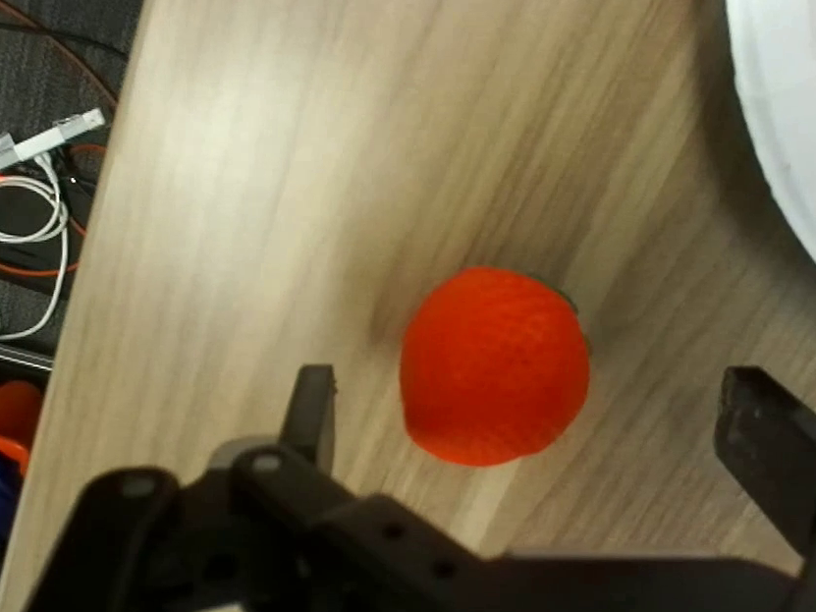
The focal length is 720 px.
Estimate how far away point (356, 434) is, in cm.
20.0
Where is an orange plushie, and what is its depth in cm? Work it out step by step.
Pixel: (496, 359)
Opposite edges: (494, 268), (494, 464)
Size in pixels = 464 - 268 = 196 px
True size ≈ 4.3 cm
Depth = focal length × true size / size in pixels = 720 × 4.3 / 196 = 15.8 cm
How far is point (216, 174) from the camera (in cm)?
17.8
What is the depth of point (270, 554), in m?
0.115
